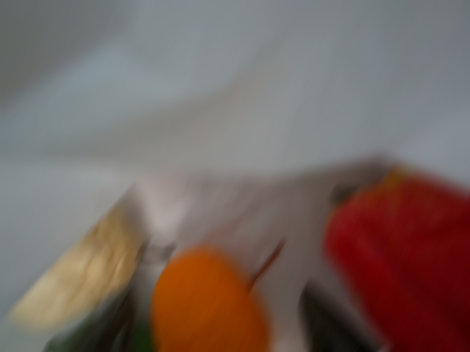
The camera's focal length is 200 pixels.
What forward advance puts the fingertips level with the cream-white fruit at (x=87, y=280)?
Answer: 0.5in
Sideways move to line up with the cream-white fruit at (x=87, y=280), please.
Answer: left by 2.7in
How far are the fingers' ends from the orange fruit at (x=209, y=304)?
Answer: 0.8in
